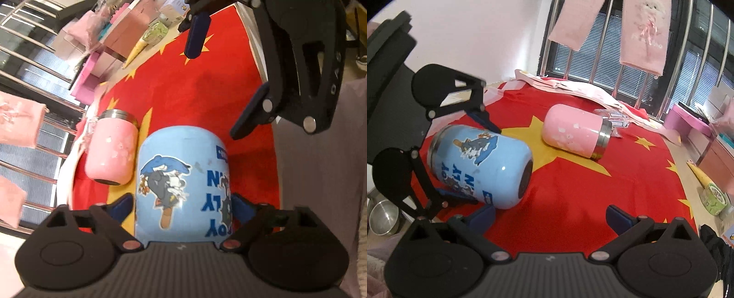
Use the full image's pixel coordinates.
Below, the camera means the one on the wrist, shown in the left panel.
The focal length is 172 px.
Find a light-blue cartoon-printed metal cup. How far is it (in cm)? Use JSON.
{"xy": [183, 188], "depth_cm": 10.3}
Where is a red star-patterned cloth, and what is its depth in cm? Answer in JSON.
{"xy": [195, 91], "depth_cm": 22.5}
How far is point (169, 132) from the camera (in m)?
0.118
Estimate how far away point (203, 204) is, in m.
0.100
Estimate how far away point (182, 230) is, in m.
0.093
